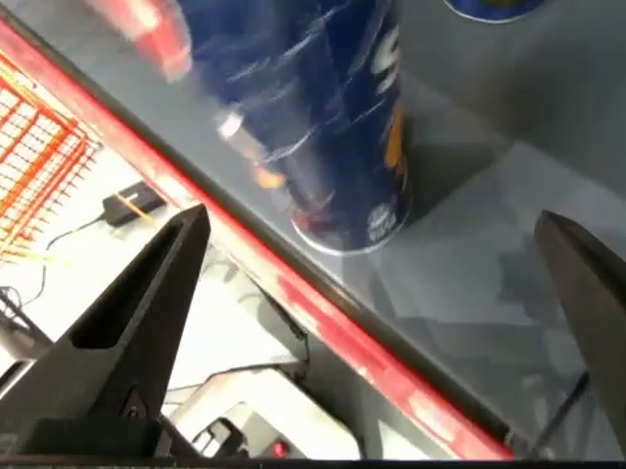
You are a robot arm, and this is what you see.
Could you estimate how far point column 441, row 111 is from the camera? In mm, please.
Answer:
251
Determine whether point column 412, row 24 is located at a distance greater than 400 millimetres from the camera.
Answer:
No.
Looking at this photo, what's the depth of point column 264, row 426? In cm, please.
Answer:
94.1
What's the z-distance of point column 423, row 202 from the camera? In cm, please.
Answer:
23.6
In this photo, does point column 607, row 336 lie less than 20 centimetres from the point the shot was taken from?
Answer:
Yes.
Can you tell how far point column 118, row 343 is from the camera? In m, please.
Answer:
0.080
